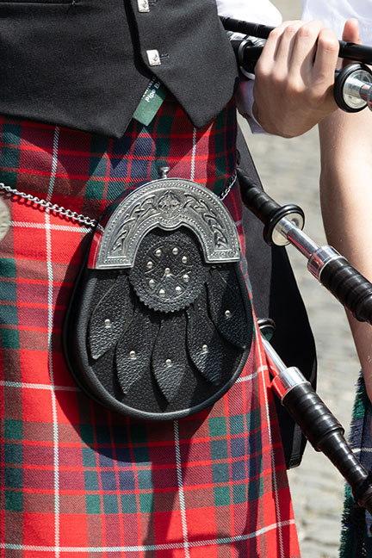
range to the black leather petal shape at (207, 343)	107.3cm
depth to the black leather sporran	104.6cm
pixel (140, 229) depth estimate	103.0cm
distance from the black leather sporran at (160, 304) to the black leather petal shape at (207, 343)	5.7cm
depth of pixel (237, 325)	108.8cm
range to pixel (93, 177)	104.0cm
